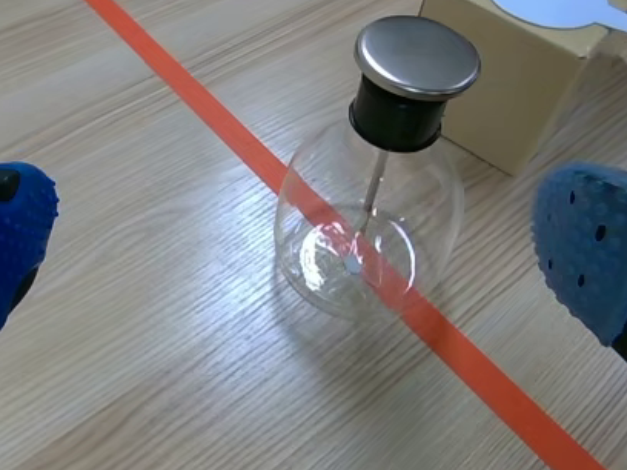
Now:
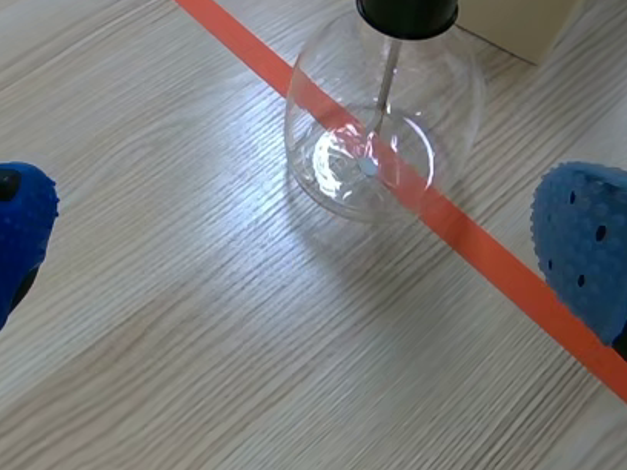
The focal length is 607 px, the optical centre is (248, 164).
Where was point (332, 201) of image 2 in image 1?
[317, 297]
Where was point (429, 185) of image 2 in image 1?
[410, 286]
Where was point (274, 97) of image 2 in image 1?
[265, 192]
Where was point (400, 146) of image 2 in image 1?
[383, 247]
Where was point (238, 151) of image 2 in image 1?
[229, 242]
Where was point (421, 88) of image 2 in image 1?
[405, 192]
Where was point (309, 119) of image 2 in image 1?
[298, 215]
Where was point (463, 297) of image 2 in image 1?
[441, 399]
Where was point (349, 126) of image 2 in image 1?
[336, 224]
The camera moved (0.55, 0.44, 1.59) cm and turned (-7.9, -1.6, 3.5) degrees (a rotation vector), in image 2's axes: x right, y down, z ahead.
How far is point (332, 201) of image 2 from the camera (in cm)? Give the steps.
Same point in image 1: (317, 297)
Lens distortion: small
With the camera's turn undone = (317, 297) rotated by (7.9, 1.6, -3.5) degrees = (338, 207)
Shift in x = 338 - 332 = 6 px, too small to triangulate
Depth by eye: about 31.0 cm
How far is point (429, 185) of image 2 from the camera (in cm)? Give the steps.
Same point in image 1: (410, 286)
Lens distortion: small
With the camera's turn undone = (410, 286) rotated by (7.9, 1.6, -3.5) degrees = (430, 191)
Shift in y = 191 - 185 = 6 px, too small to triangulate
Depth by eye: about 29.5 cm
